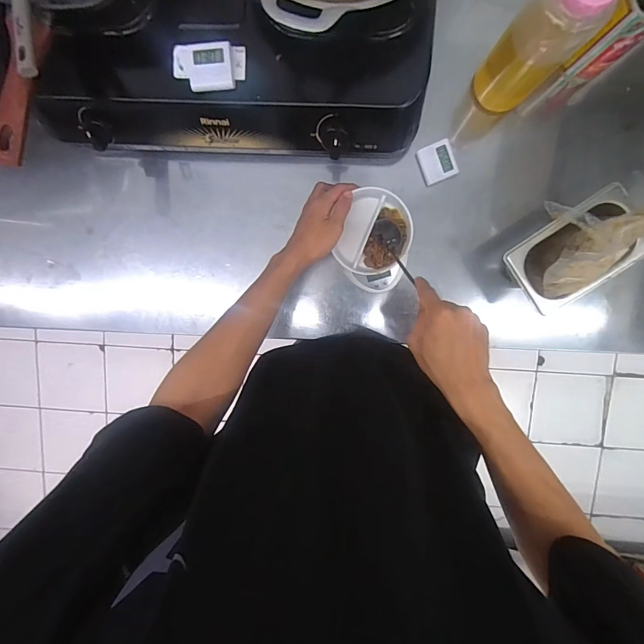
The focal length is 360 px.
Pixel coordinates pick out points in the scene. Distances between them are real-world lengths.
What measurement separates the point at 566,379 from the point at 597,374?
15.7 centimetres

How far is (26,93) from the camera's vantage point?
0.418m

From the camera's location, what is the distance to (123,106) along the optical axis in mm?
598

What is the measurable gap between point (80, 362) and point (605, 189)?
1822mm

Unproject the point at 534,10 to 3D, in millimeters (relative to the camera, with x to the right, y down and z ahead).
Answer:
(234, -343, 400)

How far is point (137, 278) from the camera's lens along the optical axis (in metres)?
0.643

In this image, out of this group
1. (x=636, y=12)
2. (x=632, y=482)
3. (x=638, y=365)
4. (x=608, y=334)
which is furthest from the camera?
(x=632, y=482)

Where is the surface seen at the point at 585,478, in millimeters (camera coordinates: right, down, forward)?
(1150, 685, 1585)

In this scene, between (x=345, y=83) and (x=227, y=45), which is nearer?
(x=227, y=45)

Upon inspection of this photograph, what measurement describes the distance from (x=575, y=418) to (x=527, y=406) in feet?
1.128

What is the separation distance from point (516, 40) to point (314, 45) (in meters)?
0.280

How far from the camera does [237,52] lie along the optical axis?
483 mm

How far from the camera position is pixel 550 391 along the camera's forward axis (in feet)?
5.727

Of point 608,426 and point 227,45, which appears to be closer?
point 227,45

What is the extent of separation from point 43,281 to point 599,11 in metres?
0.863

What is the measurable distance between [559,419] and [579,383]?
210mm

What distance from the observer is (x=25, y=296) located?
66.4 centimetres

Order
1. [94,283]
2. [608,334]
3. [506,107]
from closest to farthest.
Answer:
[506,107] → [94,283] → [608,334]

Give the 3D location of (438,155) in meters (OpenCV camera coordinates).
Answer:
(0.185, -0.263, 0.575)

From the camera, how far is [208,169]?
1.947ft

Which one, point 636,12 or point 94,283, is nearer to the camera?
point 636,12

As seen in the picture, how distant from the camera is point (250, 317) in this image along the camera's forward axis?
0.448 m

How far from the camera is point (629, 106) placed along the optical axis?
0.591 metres
